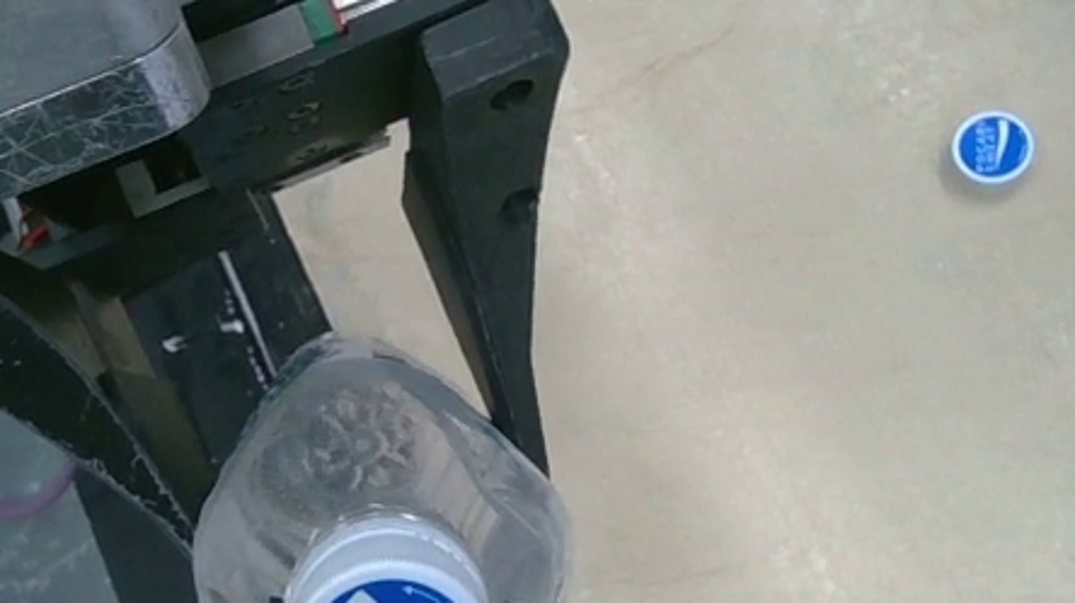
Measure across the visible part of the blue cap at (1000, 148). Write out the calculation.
Physical span ≈ 2.9 cm
Edge pixels: (952, 148), (1032, 148)
Span in pixels = 1032 - 952 = 80 px
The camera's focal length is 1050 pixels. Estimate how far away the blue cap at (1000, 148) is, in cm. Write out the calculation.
Depth = focal length × physical span / span in pixels = 1050 × 2.9 / 80 = 38.1 cm
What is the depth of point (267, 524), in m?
0.187
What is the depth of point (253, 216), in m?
0.235
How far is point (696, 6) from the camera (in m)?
0.460
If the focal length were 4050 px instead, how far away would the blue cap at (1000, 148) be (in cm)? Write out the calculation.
Depth = focal length × physical span / span in pixels = 4050 × 2.9 / 80 = 146.8 cm
